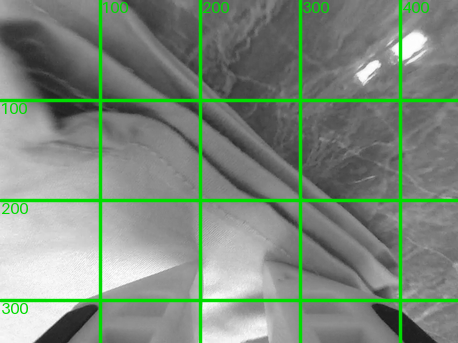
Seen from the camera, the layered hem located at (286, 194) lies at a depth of 2.9 inches.
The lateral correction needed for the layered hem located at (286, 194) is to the right.
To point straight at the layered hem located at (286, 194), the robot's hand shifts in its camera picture up.
